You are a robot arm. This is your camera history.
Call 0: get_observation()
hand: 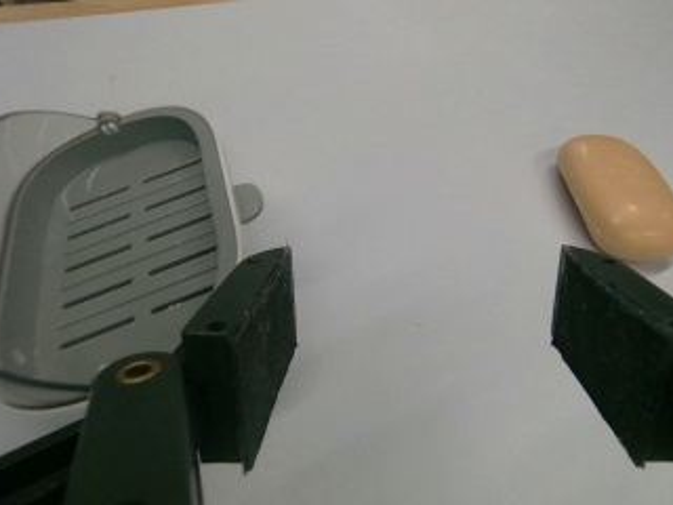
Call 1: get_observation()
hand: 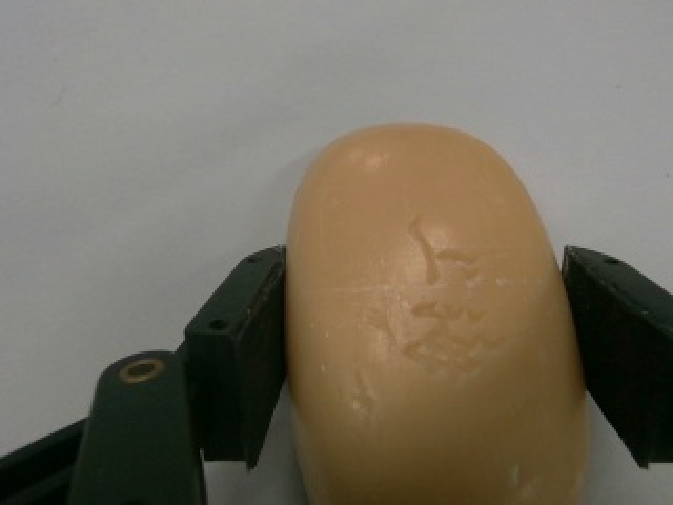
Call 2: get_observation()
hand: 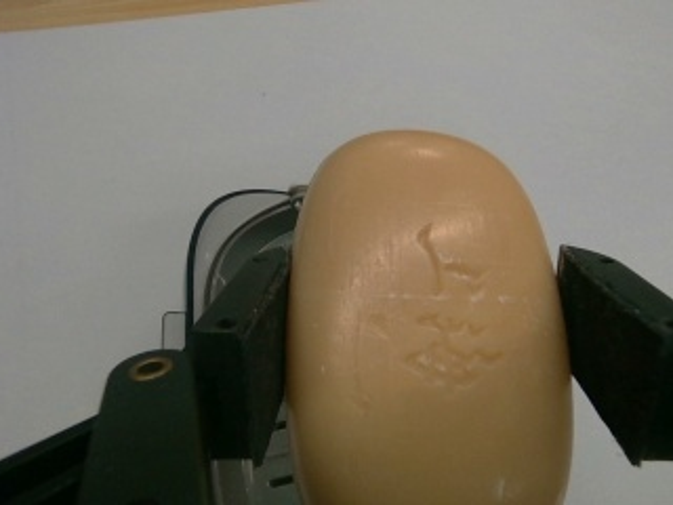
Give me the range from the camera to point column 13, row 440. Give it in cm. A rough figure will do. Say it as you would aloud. Seventeen centimetres.
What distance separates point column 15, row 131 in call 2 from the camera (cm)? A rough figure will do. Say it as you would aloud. Twenty-five centimetres.
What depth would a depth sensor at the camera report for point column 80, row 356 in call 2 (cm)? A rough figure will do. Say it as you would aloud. Nineteen centimetres.
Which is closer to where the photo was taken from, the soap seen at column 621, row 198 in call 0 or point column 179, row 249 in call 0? Point column 179, row 249 in call 0.
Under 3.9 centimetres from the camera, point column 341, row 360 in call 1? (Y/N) N.
